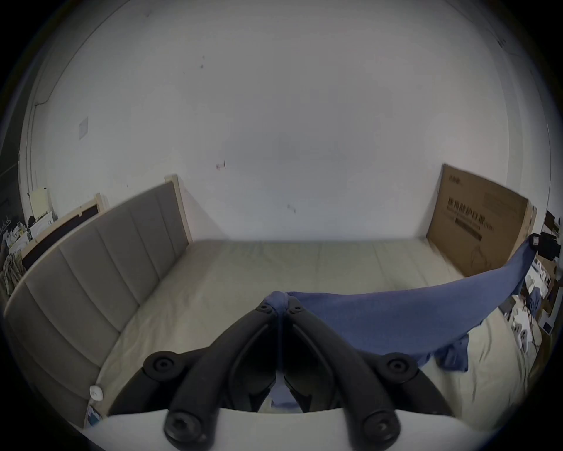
Depth estimate for point 181,188, please. Point 181,188 sits about 77.7 centimetres away.
Is point 207,201 set back farther from the camera than point 215,276? (Y/N) Y.
how far between point 207,201 and point 152,285 About 49.1 centimetres.
What is the distance between the camera and point 387,202? I'd say 76.7 centimetres.
Compare point 152,285 with point 405,199: which one is closer to the camera? Point 152,285 is closer.
Point 387,202 is how far from point 160,307? The distance is about 112.4 centimetres.
Guess how far point 160,307 is from the lens. 44.4 centimetres.
